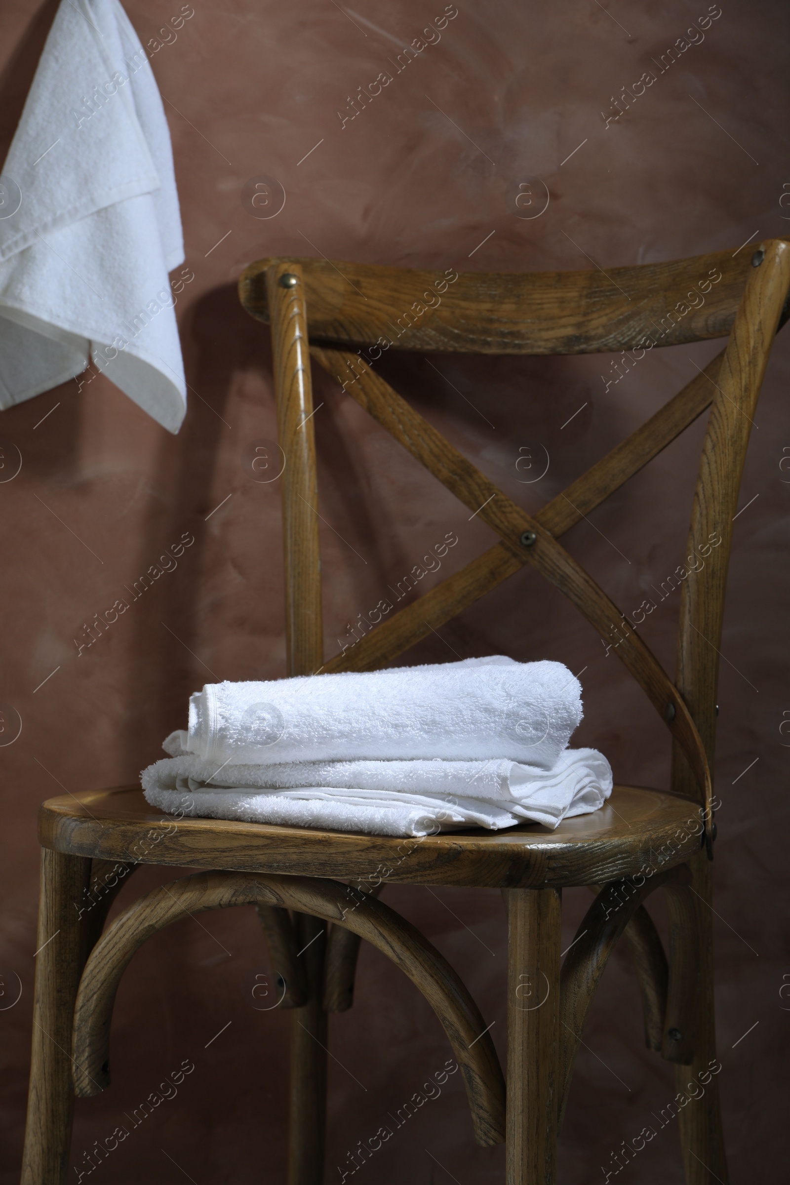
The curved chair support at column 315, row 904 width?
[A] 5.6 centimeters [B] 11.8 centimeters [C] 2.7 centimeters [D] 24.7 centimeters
D

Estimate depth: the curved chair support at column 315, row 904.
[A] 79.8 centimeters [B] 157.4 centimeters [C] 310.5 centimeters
A

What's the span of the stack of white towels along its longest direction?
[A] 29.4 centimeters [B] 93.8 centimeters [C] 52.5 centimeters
A

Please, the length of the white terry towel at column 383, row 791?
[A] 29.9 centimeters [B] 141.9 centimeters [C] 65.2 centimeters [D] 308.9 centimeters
A

